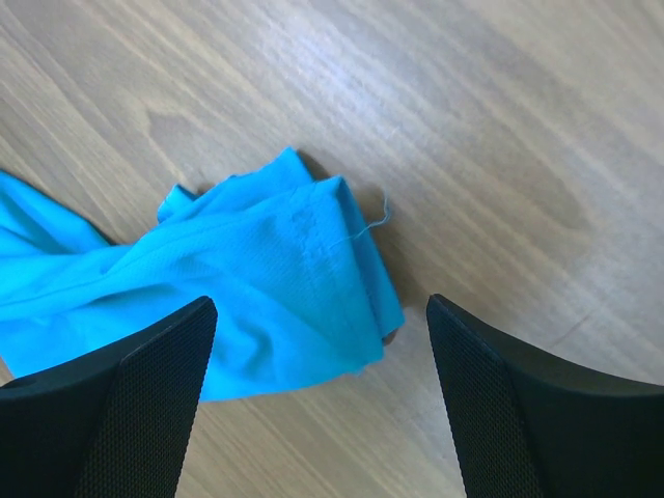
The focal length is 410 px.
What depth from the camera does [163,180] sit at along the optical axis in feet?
0.728

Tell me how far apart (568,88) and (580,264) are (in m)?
0.067

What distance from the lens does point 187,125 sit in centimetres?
21.1

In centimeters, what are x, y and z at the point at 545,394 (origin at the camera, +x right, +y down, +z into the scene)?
(3.5, 2.4, 6.8)

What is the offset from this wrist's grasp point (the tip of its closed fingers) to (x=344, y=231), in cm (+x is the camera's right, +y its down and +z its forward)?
(1.0, -2.8, 2.1)

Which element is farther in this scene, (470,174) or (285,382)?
(285,382)

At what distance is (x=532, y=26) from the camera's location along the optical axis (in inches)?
5.93

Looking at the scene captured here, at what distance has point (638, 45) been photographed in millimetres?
141

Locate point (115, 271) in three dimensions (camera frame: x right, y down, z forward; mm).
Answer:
(-113, 10, 210)

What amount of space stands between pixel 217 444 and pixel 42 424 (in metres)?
0.202

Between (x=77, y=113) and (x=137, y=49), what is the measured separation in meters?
0.057

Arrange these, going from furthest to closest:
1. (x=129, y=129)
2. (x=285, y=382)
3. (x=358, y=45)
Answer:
1. (x=129, y=129)
2. (x=285, y=382)
3. (x=358, y=45)

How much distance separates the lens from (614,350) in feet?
0.527

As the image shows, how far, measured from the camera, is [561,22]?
0.147m

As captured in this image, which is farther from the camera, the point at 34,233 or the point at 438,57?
the point at 34,233

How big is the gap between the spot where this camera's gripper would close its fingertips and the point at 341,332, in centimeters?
3.8

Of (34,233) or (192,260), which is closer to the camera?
(192,260)

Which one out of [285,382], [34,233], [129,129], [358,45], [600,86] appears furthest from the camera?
[34,233]

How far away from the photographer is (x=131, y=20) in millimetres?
211

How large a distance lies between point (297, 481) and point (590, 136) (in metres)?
0.220

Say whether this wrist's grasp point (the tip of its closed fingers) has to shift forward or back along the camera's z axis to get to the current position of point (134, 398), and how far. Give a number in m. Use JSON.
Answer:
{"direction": "back", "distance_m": 0.058}

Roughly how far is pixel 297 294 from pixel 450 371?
0.259ft

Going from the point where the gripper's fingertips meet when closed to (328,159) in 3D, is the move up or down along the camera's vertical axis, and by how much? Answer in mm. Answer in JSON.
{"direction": "up", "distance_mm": 62}

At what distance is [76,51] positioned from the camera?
0.228 metres

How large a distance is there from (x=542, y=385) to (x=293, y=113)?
0.516ft

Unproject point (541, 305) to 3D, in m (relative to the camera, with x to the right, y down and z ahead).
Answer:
(0.085, 0.022, 0.167)

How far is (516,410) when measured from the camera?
0.078m
